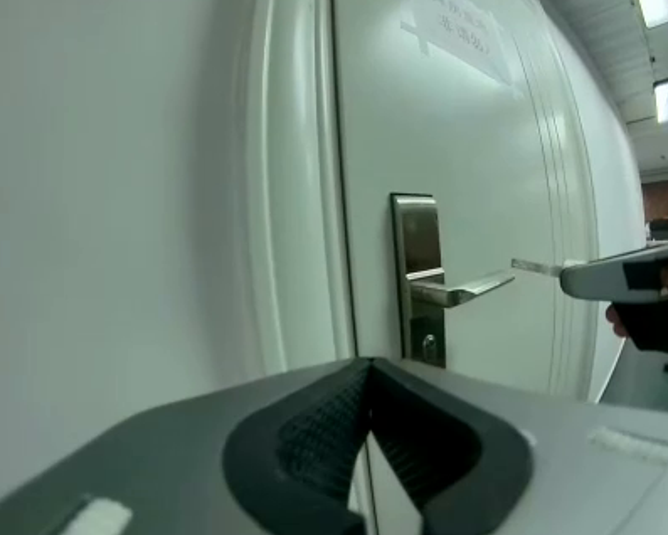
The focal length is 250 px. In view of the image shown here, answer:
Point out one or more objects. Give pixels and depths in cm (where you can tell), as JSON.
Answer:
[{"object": "key", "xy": [532, 268]}, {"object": "keyhole", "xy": [429, 345], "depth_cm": 30.7}, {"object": "handle", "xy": [461, 288], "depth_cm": 25.9}]

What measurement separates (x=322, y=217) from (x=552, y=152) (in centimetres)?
67.2

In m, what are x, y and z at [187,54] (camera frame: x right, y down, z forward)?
(-0.157, -0.208, 0.192)

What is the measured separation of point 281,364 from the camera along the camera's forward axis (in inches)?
8.85

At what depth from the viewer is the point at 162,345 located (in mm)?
210

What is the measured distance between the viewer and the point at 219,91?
21.0 cm

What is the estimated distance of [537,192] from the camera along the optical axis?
439 millimetres

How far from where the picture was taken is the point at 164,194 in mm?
203

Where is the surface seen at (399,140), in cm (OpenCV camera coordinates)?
(8.0, -16.0, 28.7)

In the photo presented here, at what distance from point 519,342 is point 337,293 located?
0.41 meters

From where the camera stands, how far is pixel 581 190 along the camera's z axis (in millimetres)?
570

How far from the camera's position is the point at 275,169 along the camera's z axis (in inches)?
8.90

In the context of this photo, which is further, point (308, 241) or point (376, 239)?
point (376, 239)

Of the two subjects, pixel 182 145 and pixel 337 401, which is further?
pixel 182 145

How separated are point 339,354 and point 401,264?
122 mm

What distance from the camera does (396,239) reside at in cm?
28.9

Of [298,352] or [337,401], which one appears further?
[298,352]

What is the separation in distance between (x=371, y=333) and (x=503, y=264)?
28.4 cm
